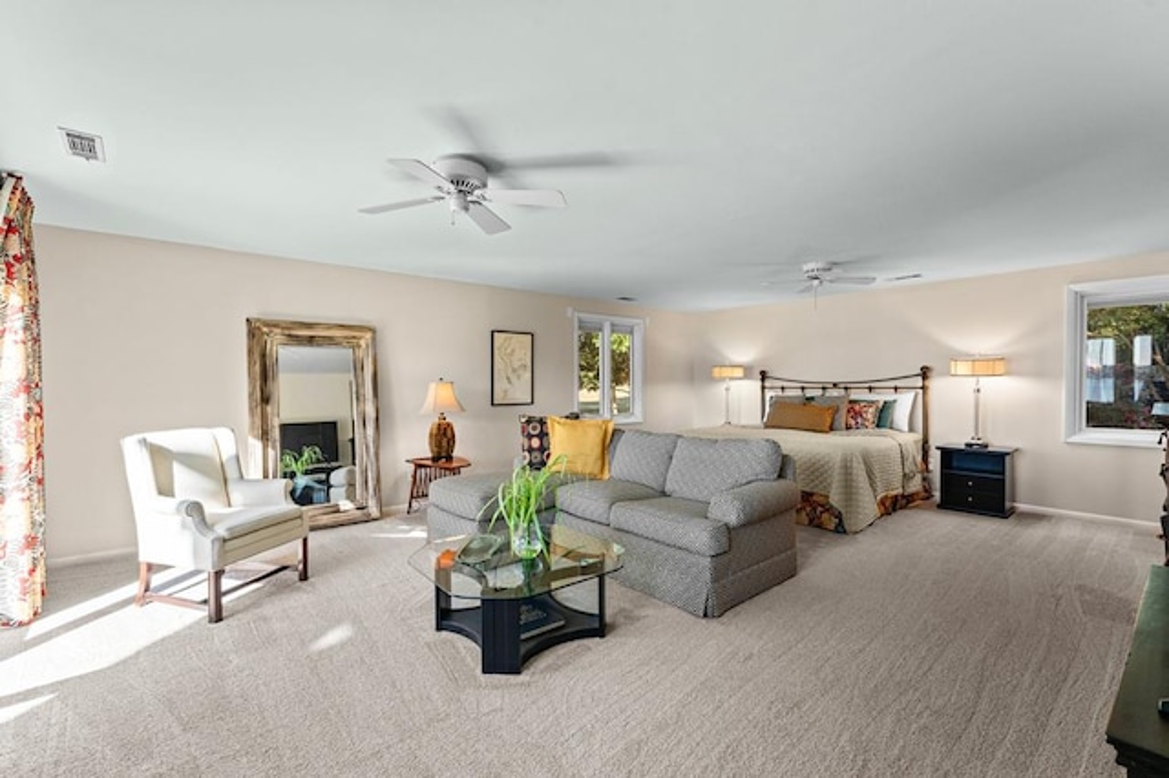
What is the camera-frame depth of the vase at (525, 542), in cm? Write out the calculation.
Edges: (528, 522), (527, 559)
Real size across the view ≈ 19.6 cm
Size in pixels = √((528 − 527)² + (559 − 522)²) = 37 px
Focal length ≈ 550 px
Depth = focal length × real size / size in pixels = 550 × 19.6 / 37 = 291.4 cm
